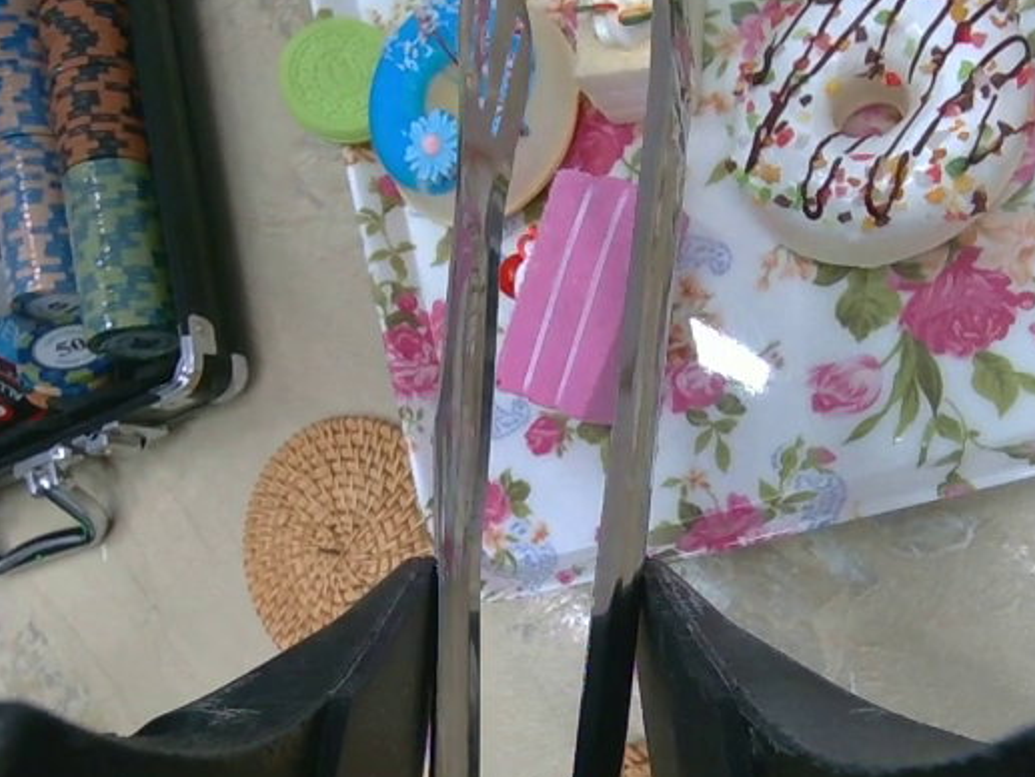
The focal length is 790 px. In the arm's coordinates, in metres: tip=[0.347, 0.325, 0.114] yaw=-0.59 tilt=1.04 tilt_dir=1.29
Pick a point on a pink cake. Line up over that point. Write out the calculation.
Pink cake: pixel (557, 363)
Spot straight below the gripper: (684, 565)
Gap right in the image ~ -0.025 m
Gap up in the image ~ 0.055 m
Image right, in the arm's axes = (cos(yaw), sin(yaw)) = (cos(-0.59), sin(-0.59)) = (0.831, -0.556)
Image up, in the arm's axes = (-sin(yaw), cos(yaw)) = (0.556, 0.831)
Move = gap right * image right + gap up * image up = -0.025 * (0.831, -0.556) + 0.055 * (0.556, 0.831) = (0.010, 0.060) m
Goal = tip + move = (0.347, 0.325) + (0.010, 0.060) = (0.357, 0.385) m
Length of the move = sqrt(0.010**2 + 0.060**2) = 0.061 m
Lined up before the move (within 0.02 m)? 0.061 >= 0.02, so no
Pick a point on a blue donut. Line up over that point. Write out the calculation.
Blue donut: pixel (415, 137)
Spot straight below the gripper: (684, 565)
Gap right in the image ~ -0.065 m
Gap up in the image ~ 0.125 m
Image right, in the arm's axes = (cos(yaw), sin(yaw)) = (cos(-0.59), sin(-0.59)) = (0.831, -0.556)
Image up, in the arm's axes = (-sin(yaw), cos(yaw)) = (0.556, 0.831)
Move = gap right * image right + gap up * image up = -0.065 * (0.831, -0.556) + 0.125 * (0.556, 0.831) = (0.015, 0.140) m
Goal = tip + move = (0.347, 0.325) + (0.015, 0.140) = (0.362, 0.465) m
Length of the move = sqrt(0.015**2 + 0.140**2) = 0.141 m
Lined up before the move (within 0.02 m)? 0.141 >= 0.02, so no
